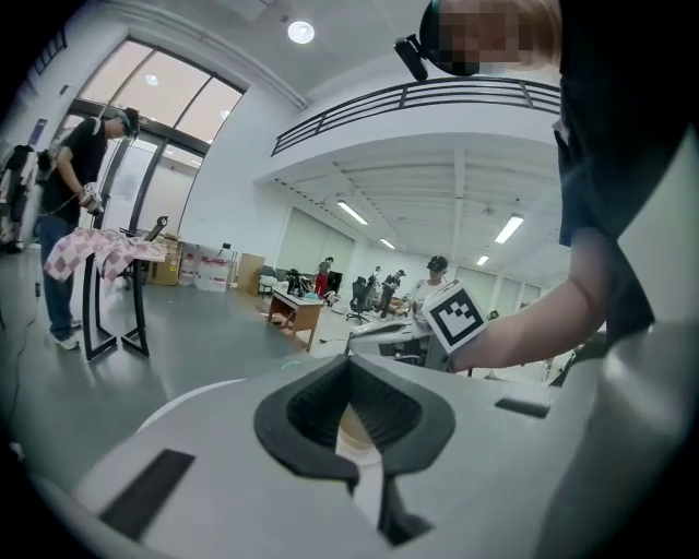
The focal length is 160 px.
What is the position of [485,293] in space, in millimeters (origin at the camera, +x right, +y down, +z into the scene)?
(4222, 511, 4197)

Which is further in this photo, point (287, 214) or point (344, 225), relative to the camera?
point (344, 225)

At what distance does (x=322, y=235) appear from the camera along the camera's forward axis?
5367 millimetres

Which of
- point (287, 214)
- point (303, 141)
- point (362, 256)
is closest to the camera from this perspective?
point (303, 141)

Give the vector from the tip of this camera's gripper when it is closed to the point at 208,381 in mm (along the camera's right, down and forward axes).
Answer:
(-981, 680, 712)

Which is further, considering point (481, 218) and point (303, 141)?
point (481, 218)

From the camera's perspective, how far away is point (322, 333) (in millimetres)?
2960

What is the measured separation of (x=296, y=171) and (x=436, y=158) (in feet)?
7.241

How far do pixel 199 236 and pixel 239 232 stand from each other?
88.3 cm

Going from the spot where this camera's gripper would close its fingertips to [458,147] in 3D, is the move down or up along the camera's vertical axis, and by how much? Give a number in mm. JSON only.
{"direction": "up", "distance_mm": 1346}

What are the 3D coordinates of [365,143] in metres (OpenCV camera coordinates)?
(0.194, -1.491, 1.545)

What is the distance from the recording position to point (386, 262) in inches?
196.49

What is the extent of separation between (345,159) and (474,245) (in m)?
3.894

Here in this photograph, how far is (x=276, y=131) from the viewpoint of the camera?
306.0 centimetres

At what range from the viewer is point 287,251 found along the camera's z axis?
14.691 feet

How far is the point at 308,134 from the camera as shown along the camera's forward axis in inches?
98.15

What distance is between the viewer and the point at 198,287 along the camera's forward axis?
2.292 m

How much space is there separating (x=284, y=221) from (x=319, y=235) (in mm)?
1376

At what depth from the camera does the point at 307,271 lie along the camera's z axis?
17.281ft

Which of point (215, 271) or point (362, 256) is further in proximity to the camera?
point (362, 256)

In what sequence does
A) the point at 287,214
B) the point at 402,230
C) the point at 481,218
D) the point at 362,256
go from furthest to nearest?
the point at 362,256, the point at 402,230, the point at 287,214, the point at 481,218

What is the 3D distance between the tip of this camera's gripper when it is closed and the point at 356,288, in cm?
408.0

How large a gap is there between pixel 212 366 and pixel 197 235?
2941 mm

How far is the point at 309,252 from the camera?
5.146 m

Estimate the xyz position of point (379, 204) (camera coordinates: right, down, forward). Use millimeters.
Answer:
(720, -1648, 3559)

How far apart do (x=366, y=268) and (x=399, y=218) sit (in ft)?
6.143

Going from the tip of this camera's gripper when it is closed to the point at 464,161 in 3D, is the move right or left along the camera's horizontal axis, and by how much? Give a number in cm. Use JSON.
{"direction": "right", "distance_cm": 127.5}
